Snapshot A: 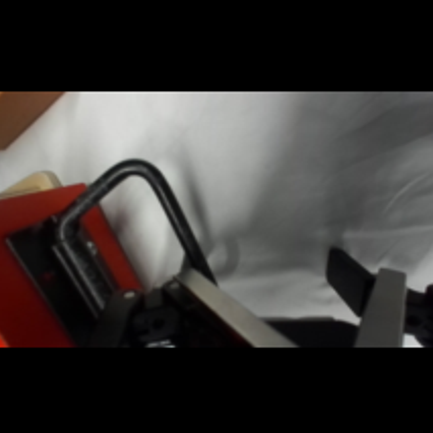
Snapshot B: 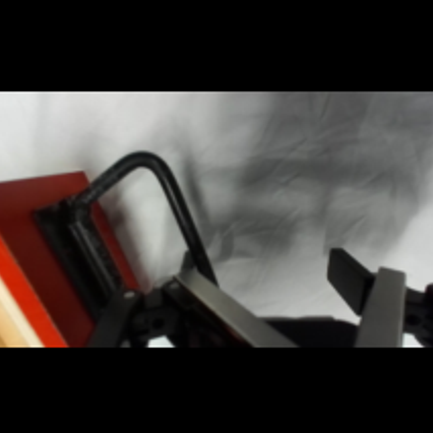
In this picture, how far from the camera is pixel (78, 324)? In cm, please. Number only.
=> 11.9
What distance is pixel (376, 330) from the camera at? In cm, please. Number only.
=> 7.4
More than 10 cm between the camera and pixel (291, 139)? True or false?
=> True
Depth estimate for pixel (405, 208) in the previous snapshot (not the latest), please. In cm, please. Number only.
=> 14.0
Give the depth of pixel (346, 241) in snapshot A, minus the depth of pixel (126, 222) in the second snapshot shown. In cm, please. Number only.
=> -2.5
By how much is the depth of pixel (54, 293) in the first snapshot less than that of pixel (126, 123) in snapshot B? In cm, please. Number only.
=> 4.1
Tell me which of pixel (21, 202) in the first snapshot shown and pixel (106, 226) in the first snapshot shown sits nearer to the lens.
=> pixel (21, 202) in the first snapshot shown
